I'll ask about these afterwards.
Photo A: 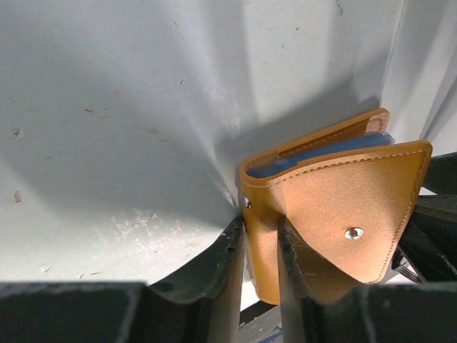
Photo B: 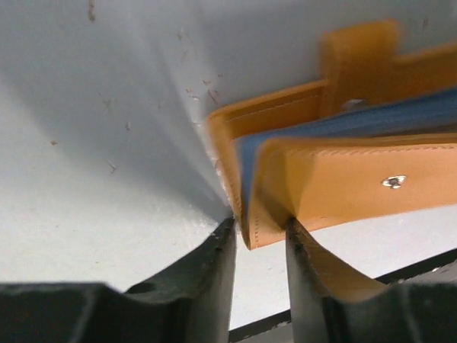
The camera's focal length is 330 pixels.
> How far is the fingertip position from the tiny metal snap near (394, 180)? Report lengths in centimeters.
6.1
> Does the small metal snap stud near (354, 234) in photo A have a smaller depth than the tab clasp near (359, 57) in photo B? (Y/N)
N
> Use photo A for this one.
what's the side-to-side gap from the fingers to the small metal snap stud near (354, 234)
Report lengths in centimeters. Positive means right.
+4.6
